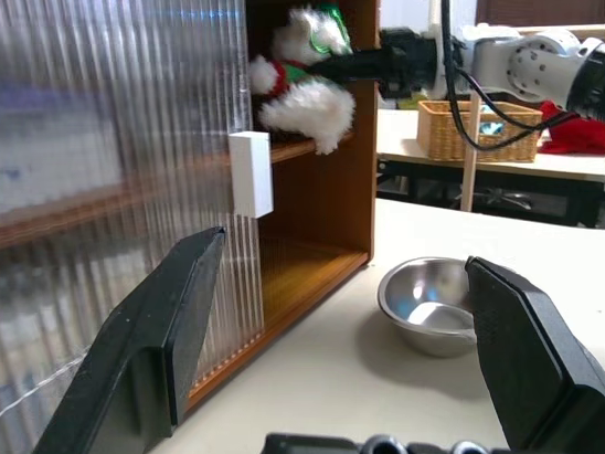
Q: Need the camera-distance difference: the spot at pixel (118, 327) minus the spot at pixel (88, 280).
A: -16 cm
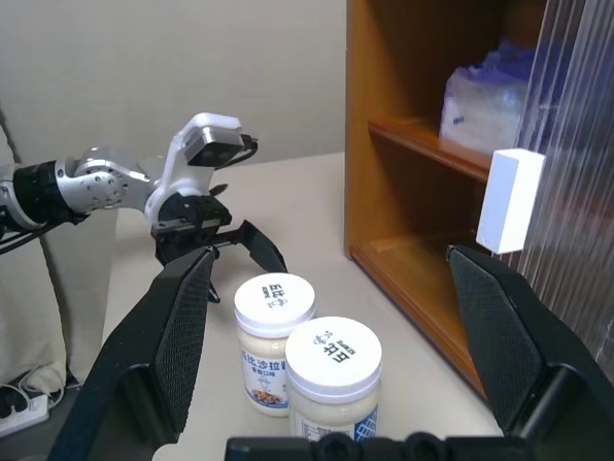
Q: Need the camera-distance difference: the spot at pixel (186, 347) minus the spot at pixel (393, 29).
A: -28 cm
